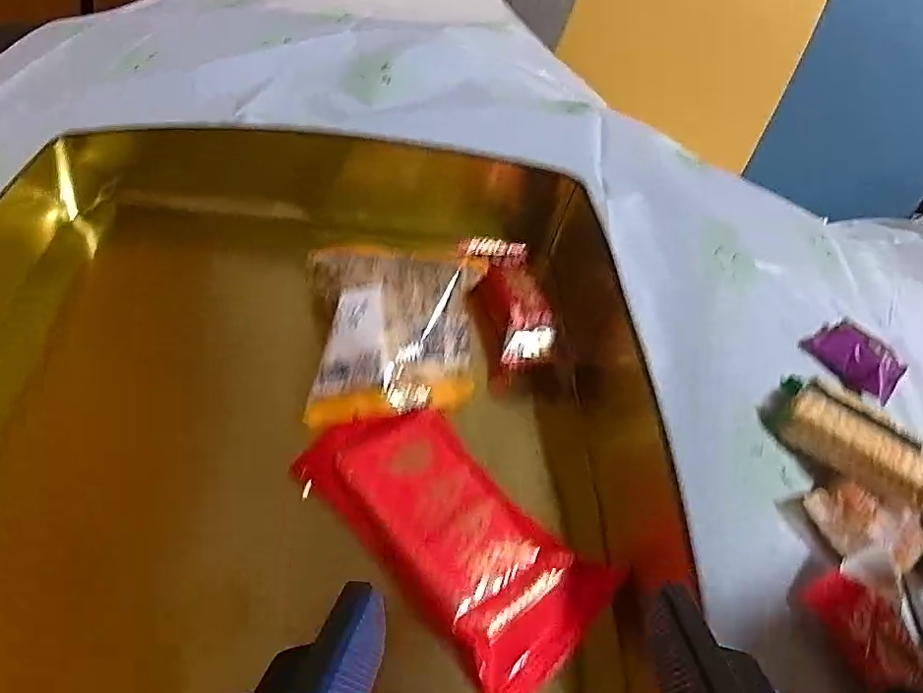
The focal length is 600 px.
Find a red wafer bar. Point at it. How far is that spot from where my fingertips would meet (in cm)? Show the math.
Where the fingertips would meet: at (512, 590), depth ≈ 13.1 cm
Red wafer bar: at (514, 599), depth ≈ 19.0 cm
Ahead = object depth − fingertip depth = 19.0 − 13.1 = 5.9 cm
Right of the fingertips ≈ 0.0 cm
Down from the fingertips ≈ 1.9 cm
Straight-line distance = √(ahead² + right² + down²) = √(5.9² + 0.0² + 1.9²) = 6.2 cm
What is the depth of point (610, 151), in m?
0.410
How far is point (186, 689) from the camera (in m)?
0.157
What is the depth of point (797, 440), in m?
0.286
